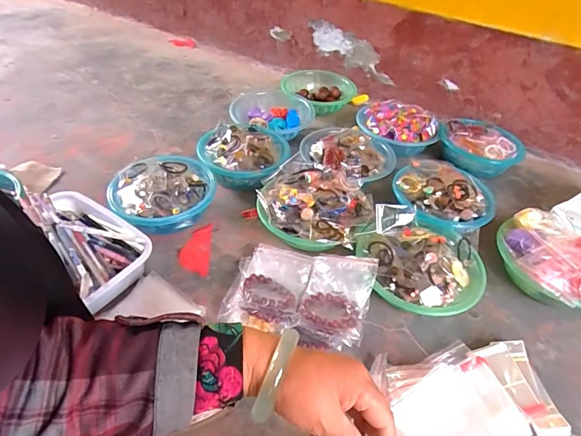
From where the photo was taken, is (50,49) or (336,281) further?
(50,49)

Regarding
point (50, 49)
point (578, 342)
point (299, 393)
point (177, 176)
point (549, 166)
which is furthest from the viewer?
point (50, 49)

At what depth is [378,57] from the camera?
131.1cm

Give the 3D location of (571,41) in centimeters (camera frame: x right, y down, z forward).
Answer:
(70.5, -44.2, 102.6)

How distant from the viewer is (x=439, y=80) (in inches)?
48.89

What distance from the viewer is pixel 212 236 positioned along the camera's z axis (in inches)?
34.97

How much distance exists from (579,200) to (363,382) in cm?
84.6

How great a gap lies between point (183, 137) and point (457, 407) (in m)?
0.919

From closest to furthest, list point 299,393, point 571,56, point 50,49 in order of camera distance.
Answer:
point 299,393 < point 571,56 < point 50,49

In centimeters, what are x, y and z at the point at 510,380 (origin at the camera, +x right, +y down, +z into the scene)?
(35.8, 26.4, 66.5)

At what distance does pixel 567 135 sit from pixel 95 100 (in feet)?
4.733

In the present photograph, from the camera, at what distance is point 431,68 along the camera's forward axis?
4.024 ft

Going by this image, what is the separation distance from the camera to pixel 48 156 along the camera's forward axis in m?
1.127

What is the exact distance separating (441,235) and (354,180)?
0.216 m

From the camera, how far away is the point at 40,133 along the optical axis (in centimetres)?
119.8

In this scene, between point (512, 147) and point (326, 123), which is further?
point (326, 123)

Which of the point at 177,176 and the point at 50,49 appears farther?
the point at 50,49

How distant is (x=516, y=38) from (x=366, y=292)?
0.834 m

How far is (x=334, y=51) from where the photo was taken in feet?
4.513

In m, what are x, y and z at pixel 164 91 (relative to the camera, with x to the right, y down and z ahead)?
(-0.432, -0.437, 1.409)

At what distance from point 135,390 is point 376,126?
0.974 metres

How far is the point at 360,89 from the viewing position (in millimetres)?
1399

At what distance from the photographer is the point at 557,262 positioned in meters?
0.771
